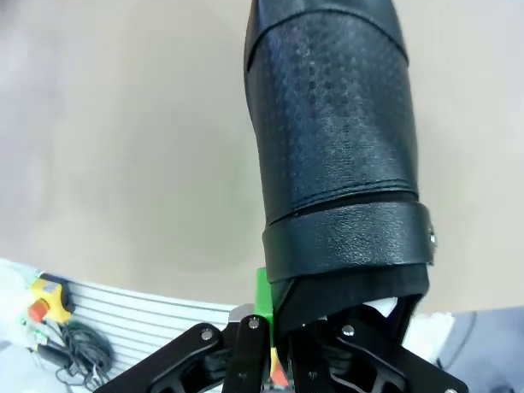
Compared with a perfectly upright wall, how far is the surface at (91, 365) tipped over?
Roughly 82 deg.
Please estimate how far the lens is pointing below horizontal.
Roughly 71 deg.
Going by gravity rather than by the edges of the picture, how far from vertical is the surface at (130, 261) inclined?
Roughly 90 deg.
